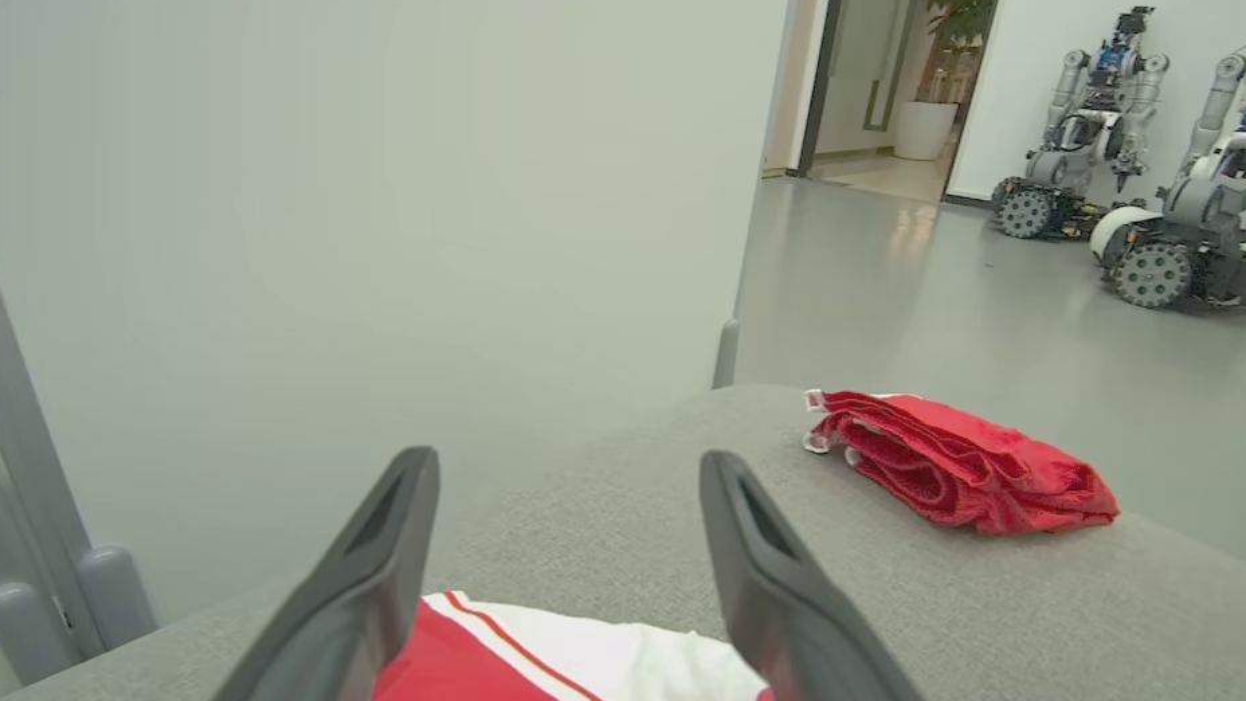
Prompt: What's the red cloth near (975,473)'s width (m)? Digits only.
Response: 0.072

Prompt: Need depth of the red cloth near (975,473) from the camera. Report lengths in m. Digits only.
Response: 0.387

